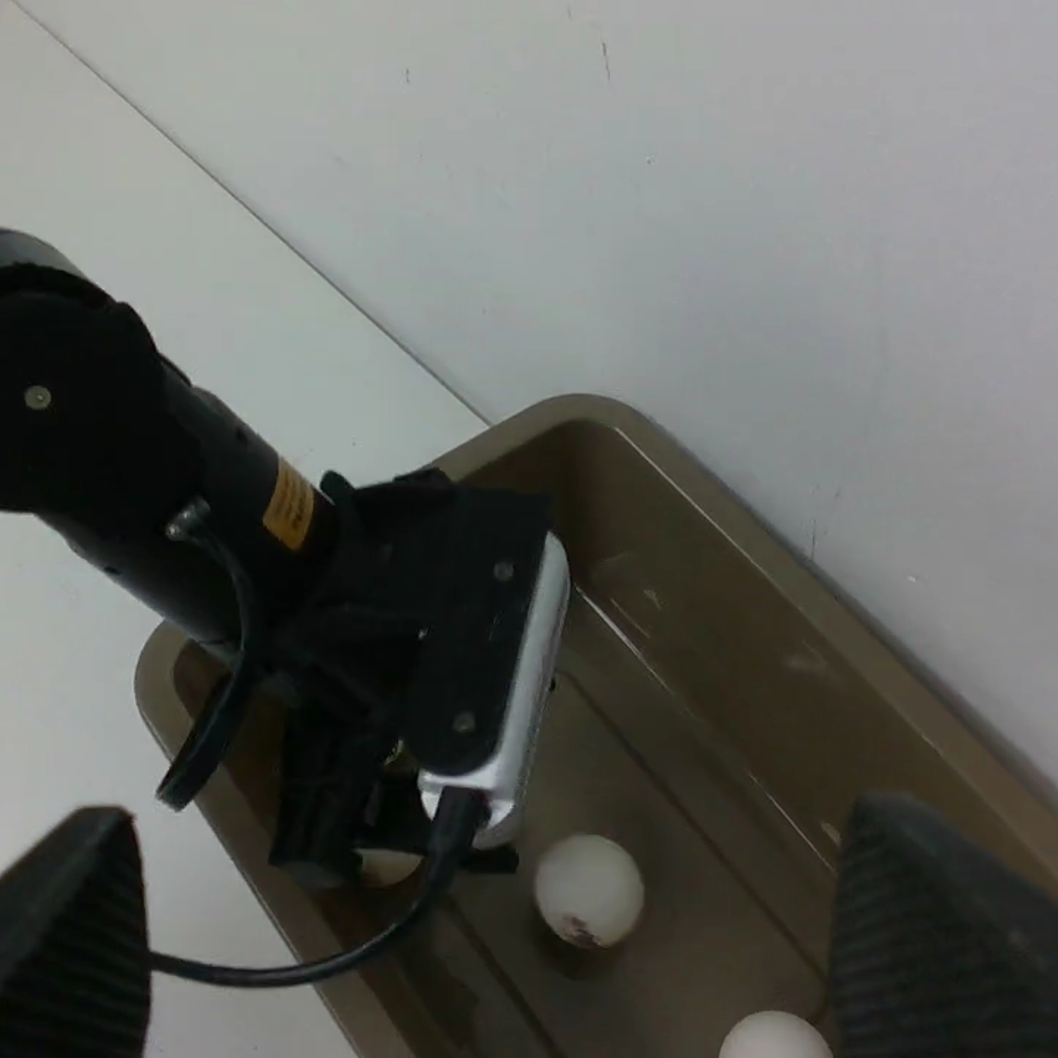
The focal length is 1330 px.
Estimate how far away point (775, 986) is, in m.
0.508
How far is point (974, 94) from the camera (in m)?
0.340
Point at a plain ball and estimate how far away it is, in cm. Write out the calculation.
Pixel: (588, 883)
Edge pixels: (589, 835), (589, 947)
Size in pixels = 947 - 835 = 112 px
Real size: about 4.1 cm
Depth = focal length * real size / size in pixels = 1330 * 4.1 / 112 = 48.7 cm
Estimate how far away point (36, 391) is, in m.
0.304
